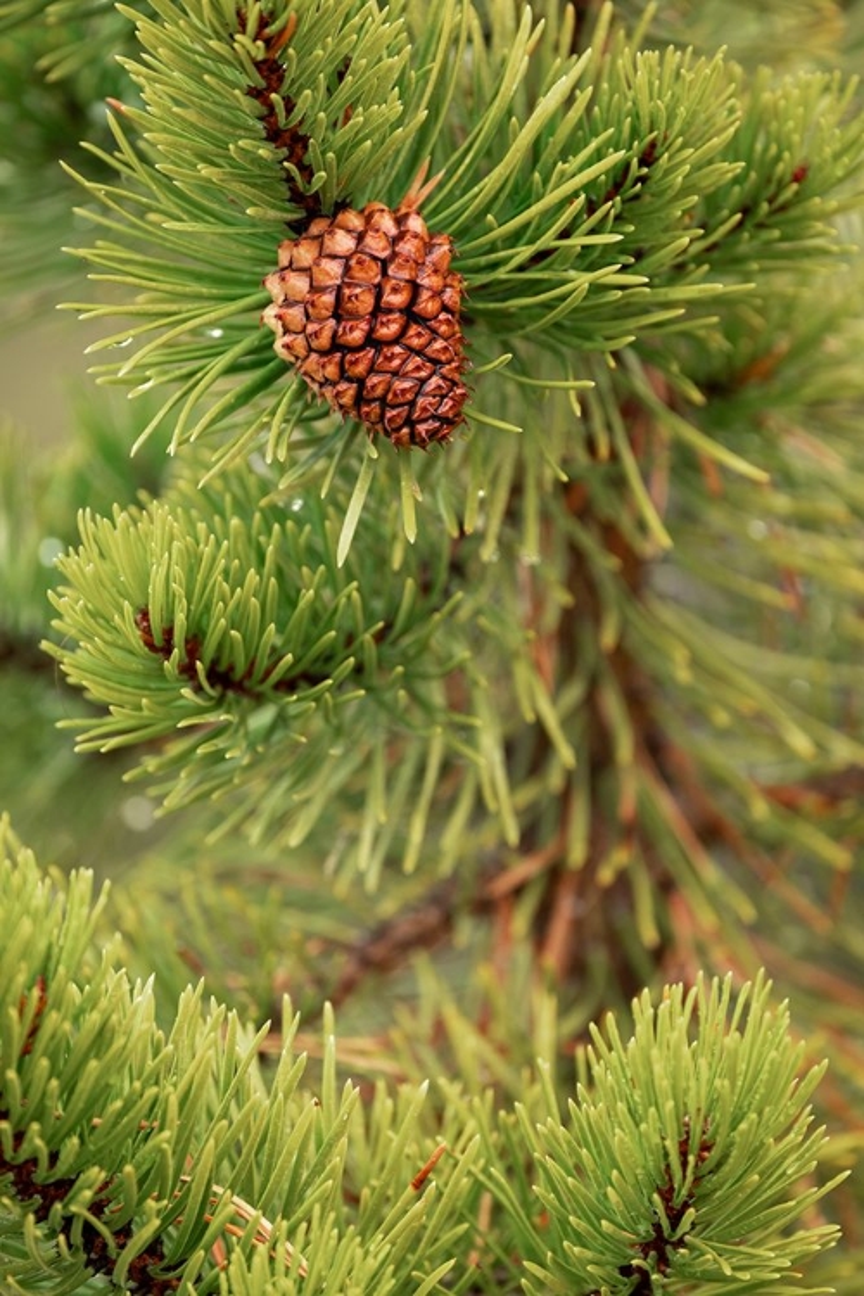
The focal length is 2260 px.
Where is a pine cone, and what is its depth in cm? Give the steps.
Position in the image: (374, 320)
Edges: (325, 216), (431, 443)
Size in pixels = sqrt((431 - 325)^2 + (443 - 216)^2) = 251 px
Actual size: about 4.3 cm
Distance from the camera = focal length * actual size / size in pixels = 2260 * 4.3 / 251 = 38.7 cm
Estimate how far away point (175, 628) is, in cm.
39.4
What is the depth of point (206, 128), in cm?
37.5
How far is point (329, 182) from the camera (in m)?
0.388
